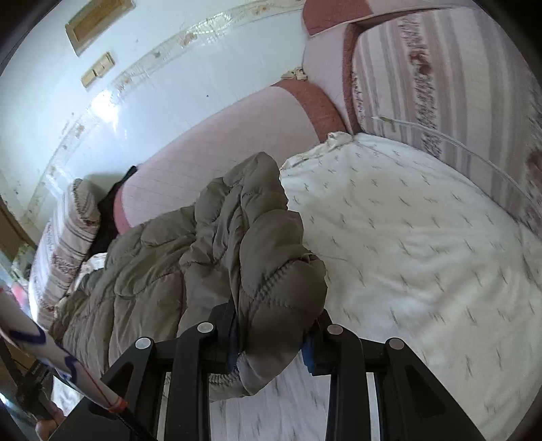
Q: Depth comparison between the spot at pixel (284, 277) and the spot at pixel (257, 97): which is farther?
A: I'd go with the spot at pixel (257, 97).
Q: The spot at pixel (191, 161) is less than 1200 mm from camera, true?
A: yes
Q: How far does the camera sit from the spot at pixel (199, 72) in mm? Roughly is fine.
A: 578 mm or so.
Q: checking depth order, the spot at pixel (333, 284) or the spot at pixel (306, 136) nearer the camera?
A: It's the spot at pixel (333, 284).
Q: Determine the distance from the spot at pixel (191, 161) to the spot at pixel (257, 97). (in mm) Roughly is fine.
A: Looks like 285 mm.
